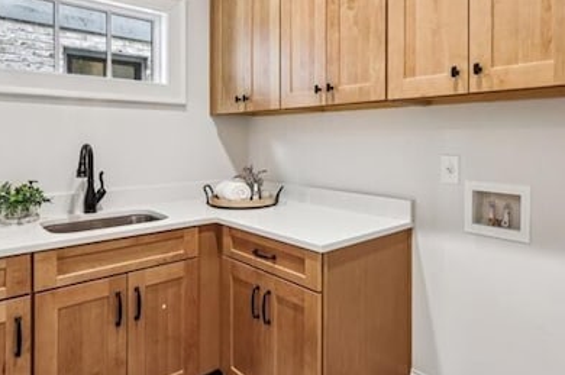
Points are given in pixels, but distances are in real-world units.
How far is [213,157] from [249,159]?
276 millimetres

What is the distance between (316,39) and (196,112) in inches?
41.9

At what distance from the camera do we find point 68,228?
2155mm

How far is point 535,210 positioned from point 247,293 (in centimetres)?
125

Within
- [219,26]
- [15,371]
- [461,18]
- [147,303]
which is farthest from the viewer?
[219,26]

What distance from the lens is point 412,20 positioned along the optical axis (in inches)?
57.5

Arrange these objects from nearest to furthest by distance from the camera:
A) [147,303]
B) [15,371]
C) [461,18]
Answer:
[461,18] → [15,371] → [147,303]

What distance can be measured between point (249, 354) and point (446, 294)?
0.91 meters

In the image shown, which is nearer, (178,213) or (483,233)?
(483,233)

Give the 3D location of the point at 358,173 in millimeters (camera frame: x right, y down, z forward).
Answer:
(402, -82, 2154)

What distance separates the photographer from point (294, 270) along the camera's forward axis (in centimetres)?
170

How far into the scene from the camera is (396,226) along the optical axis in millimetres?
1825

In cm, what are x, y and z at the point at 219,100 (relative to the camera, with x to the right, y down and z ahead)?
(-39, -55, 257)

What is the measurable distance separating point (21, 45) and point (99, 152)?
2.08 ft

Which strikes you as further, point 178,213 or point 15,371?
point 178,213

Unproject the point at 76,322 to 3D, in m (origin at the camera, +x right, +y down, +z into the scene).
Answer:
(-0.81, 0.52, 1.78)

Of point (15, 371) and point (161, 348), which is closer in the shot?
point (15, 371)

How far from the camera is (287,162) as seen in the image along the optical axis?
259 centimetres

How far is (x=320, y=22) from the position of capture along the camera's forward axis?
1816 millimetres

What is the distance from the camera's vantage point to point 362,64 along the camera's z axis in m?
1.66

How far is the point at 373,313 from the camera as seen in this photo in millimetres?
1769

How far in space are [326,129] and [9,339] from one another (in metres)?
1.64

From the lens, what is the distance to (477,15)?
127 cm
